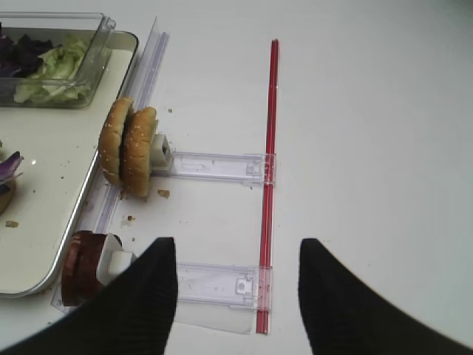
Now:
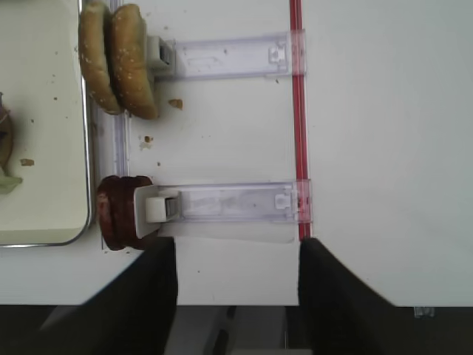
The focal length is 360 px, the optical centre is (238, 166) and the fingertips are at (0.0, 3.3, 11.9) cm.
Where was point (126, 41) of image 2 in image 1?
[142, 123]
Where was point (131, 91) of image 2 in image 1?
[134, 156]
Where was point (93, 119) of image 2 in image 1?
[87, 197]
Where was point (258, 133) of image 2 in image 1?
[229, 224]
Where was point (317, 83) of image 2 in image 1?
[283, 197]
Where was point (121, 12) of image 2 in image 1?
[144, 108]
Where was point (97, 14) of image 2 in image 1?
[127, 101]
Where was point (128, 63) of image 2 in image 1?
[138, 136]
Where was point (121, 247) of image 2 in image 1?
[75, 300]
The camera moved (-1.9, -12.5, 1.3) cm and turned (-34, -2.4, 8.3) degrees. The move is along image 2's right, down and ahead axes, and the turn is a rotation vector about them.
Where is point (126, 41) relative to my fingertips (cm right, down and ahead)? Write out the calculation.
Same point in image 1: (142, 123)
Lens distortion: small
Corrected for the turn = (142, 123) rotated by (34, 2.4, -8.3) degrees = (108, -121)
Disparity in y = -121 - 41 = -162 px
Pixels from centre = -121 - 166 = -287 px
Depth = (focal length * move down - pixels from centre * move ahead) / disparity = (360 * (-12.5) - (-287) * 1.3) / (-162) = (-4500 - (-373.1)) / (-162) = -4126.9 / (-162) = 25.5 cm
Right of the camera ~ -7.9 cm
Down from the camera ~ -8.7 cm
From the fingertips = (right, down, depth) - fingertips = (-7.9, -8.7, 25.5) - (0.0, 3.3, 11.9) = (-7.9, -12.0, 13.6) cm
Between the fingers? no
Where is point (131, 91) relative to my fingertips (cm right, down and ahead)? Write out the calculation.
Same point in image 1: (134, 156)
Lens distortion: small
Corrected for the turn = (134, 156) rotated by (34, 2.4, -8.3) degrees = (112, -69)
Disparity in y = -69 - 91 = -160 px
Pixels from centre = -69 - 166 = -235 px
Depth = (focal length * move down - pixels from centre * move ahead) / disparity = (360 * (-12.5) - (-235) * 1.3) / (-160) = (-4500 - (-305.5)) / (-160) = -4194.5 / (-160) = 26.2 cm
Right of the camera = (x - centre x) * depth / focal length = (131 - 238) * 26.2 / 360 = -7.8 cm
Down from the camera = (y - centre y) * depth / focal length = (91 - 166) * 26.2 / 360 = -5.5 cm
From the fingertips = (right, down, depth) - fingertips = (-7.8, -5.5, 26.2) - (0.0, 3.3, 11.9) = (-7.8, -8.8, 14.3) cm
Between the fingers? no
